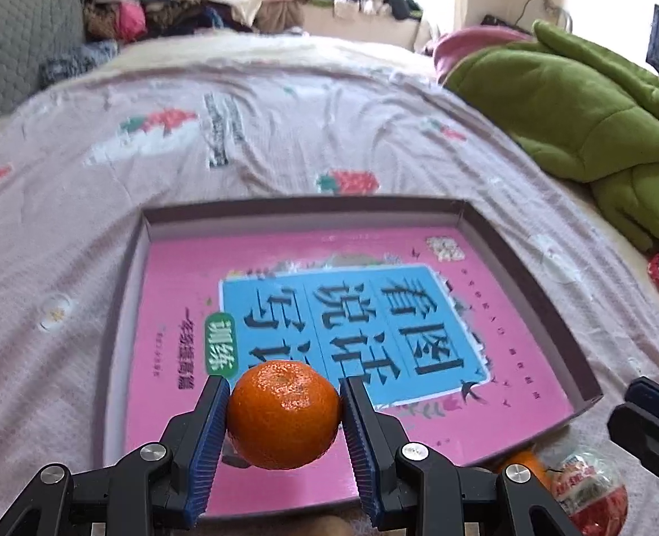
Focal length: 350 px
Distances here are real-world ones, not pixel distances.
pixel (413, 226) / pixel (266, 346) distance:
187 mm
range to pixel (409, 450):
78 mm
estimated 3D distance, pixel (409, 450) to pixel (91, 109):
669 mm
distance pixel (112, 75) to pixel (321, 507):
887 mm
